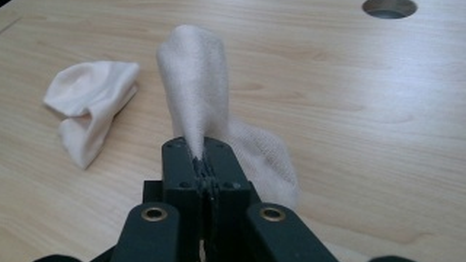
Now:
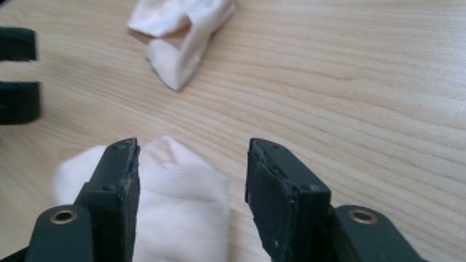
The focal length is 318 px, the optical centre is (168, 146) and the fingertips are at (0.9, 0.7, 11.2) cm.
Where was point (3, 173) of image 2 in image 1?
out of view
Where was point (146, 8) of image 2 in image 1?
[60, 84]
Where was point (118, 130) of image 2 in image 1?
[31, 207]
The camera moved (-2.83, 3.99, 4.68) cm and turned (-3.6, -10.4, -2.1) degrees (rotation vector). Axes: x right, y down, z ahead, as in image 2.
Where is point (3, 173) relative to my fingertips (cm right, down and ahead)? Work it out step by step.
In image 1: out of view, so can't triangulate
Estimated depth ≈ 22.9 cm
Right of the camera = (x − centre x) × depth / focal length = (3 − 168) × 22.9 / 318 = -11.9 cm
Down from the camera = (y − centre y) × depth / focal length = (173 − 146) × 22.9 / 318 = 1.9 cm
From the fingertips = (right, down, depth) − fingertips = (-11.9, 1.9, 22.9) − (0.9, 0.7, 11.2) = (-12.8, 1.2, 11.7) cm
Would closing now pinch that exact spot? no
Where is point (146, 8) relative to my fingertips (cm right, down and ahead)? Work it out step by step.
In image 1: (60, 84)
Lens distortion: small
With the camera's turn undone = (60, 84) rotated by (3.6, 10.4, 2.1) degrees = (123, 63)
Parallax in y = 63 − 8 = 55 px
Pixels from centre = 63 − 146 = -83 px
Depth = (focal length × move down − pixels from centre × move ahead) / parallax = (318 × 3.99 − (-83) × 4.68) / 55 = (1268.82 − (-388.44)) / 55 = 1657.26 / 55 = 30.1 cm
Right of the camera ≈ -2.1 cm
Down from the camera ≈ -13.3 cm
From the fingertips = (right, down, depth) − fingertips = (-2.1, -13.3, 30.1) − (0.9, 0.7, 11.2) = (-3.0, -14.0, 18.9) cm
Would closing now pinch that exact spot? no
